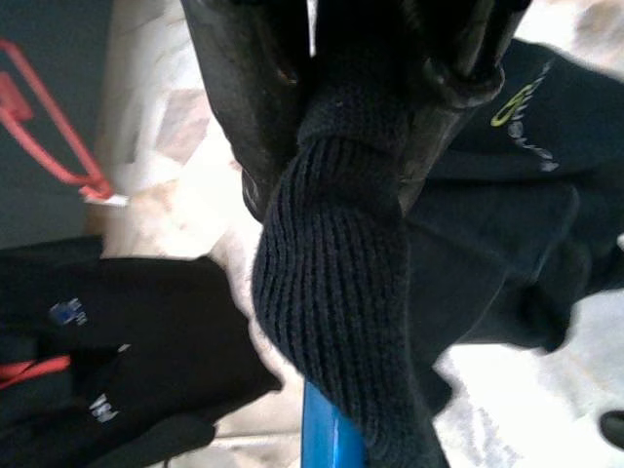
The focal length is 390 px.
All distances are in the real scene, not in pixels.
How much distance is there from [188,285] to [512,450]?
763 millimetres

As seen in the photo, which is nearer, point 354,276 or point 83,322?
point 354,276

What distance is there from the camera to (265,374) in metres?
0.919

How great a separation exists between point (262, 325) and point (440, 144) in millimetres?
42

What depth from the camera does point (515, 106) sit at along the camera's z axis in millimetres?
208

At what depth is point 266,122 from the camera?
0.199 feet

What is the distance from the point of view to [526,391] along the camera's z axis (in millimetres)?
766

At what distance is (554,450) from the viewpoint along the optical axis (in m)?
0.737

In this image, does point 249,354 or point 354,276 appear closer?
point 354,276

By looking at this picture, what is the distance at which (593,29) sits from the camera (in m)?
0.752

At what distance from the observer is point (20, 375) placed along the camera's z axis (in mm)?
523

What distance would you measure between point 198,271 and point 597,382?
2.794 ft

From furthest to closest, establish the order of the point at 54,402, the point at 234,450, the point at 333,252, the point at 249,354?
the point at 234,450 > the point at 249,354 > the point at 54,402 > the point at 333,252

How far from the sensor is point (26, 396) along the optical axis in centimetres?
51.3

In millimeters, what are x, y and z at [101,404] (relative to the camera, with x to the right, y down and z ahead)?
(-316, 254, 584)

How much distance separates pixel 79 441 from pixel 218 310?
15.73 inches

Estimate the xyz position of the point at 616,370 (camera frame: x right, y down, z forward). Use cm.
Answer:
(55.9, 24.2, 69.5)

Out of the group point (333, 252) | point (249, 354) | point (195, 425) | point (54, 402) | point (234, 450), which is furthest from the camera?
point (234, 450)

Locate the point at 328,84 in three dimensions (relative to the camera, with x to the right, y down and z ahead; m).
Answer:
(0.003, -0.023, 0.057)

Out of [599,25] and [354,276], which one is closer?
[354,276]

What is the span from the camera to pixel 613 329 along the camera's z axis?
27.58 inches

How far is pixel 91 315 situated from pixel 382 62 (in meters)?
0.716
